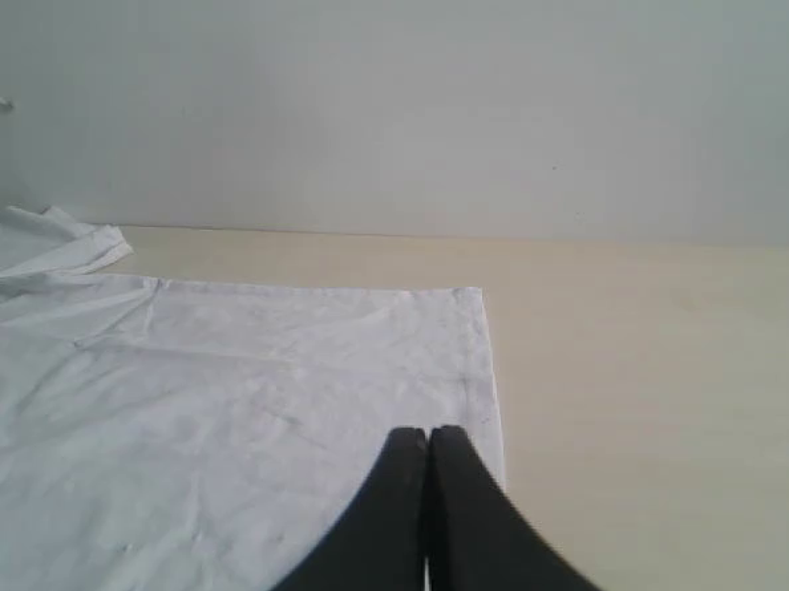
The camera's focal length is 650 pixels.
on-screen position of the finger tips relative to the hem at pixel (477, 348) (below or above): Below.
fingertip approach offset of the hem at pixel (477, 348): 14.1 in.
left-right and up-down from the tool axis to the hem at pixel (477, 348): Right: 1.8 in; down: 5.6 in.
